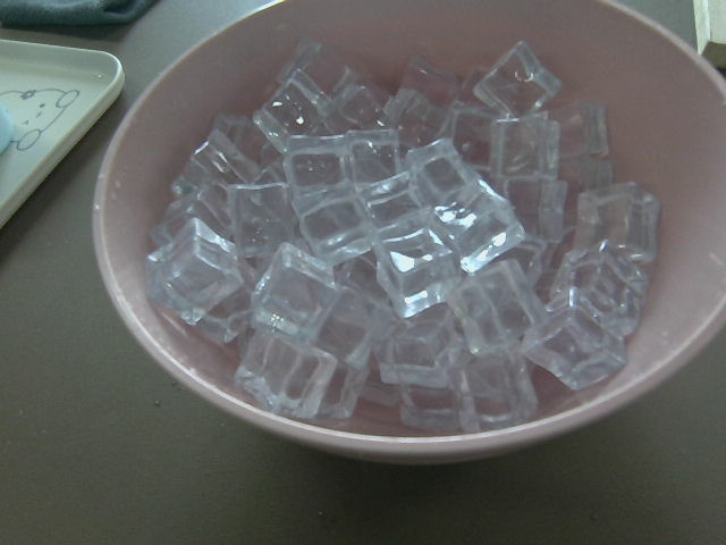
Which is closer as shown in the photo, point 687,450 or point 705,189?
point 705,189

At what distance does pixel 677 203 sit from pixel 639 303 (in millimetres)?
40

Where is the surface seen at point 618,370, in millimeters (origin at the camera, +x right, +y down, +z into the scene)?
(75, 28, 155)

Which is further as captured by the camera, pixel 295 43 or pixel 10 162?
pixel 10 162

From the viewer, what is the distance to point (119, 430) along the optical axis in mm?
219

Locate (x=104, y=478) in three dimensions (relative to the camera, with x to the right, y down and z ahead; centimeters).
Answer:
(-10.3, 8.1, 20.9)

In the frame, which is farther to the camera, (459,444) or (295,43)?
(295,43)

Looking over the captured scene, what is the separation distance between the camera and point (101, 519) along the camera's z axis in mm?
200

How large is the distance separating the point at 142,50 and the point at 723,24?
14.77 inches

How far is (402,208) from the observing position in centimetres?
18.7

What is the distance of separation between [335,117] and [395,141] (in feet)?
0.091

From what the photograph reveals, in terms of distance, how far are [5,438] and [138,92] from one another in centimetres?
22.7

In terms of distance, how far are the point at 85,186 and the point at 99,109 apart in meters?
0.060

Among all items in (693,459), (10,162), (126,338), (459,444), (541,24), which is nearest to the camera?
(459,444)

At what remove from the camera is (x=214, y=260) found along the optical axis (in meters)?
0.169

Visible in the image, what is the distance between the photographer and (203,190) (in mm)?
189

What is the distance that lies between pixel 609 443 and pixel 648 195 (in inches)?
3.64

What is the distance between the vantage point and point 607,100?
0.681 feet

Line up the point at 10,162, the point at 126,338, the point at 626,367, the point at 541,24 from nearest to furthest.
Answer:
the point at 626,367 < the point at 541,24 < the point at 126,338 < the point at 10,162

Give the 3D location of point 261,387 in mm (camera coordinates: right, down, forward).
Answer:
(-31, 34, 159)

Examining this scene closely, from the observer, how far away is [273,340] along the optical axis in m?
0.164

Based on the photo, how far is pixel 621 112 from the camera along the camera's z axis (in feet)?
0.670

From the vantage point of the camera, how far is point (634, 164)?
0.201m
